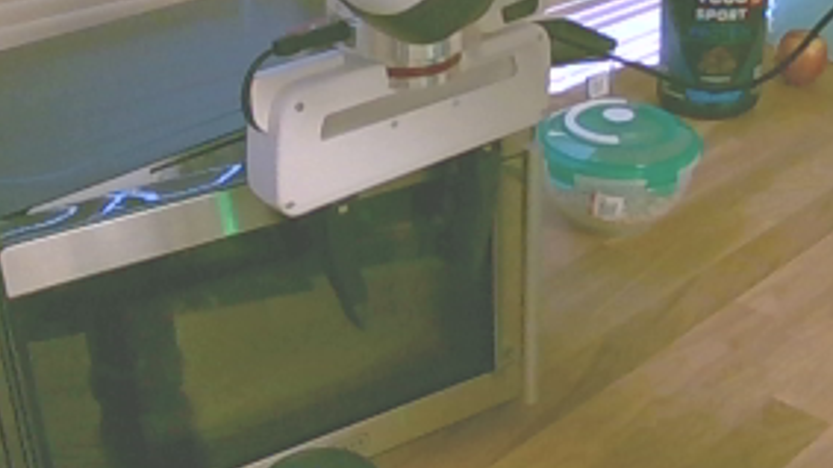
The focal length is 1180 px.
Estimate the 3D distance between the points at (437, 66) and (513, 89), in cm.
7.8
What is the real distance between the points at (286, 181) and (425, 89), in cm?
9.9
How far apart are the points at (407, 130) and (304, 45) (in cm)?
8.5
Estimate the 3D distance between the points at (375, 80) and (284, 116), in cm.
5.8
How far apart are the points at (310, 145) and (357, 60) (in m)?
0.053
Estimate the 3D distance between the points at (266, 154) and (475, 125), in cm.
13.8
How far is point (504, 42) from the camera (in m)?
0.686
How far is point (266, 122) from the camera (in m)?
0.625
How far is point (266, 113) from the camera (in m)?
0.624
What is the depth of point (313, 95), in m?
0.623
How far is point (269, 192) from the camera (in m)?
0.637
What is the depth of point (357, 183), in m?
0.666
